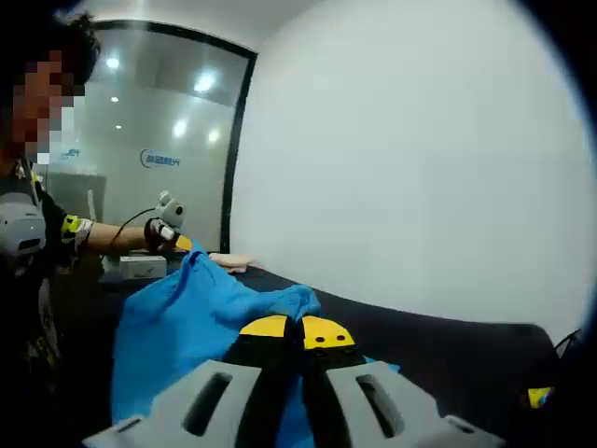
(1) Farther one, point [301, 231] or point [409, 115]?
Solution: point [301, 231]
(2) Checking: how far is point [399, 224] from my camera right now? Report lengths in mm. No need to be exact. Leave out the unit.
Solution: 448
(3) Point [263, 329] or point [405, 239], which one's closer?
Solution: point [263, 329]
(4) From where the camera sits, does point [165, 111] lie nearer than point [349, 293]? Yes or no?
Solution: No.
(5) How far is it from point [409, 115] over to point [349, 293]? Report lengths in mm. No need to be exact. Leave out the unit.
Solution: 544
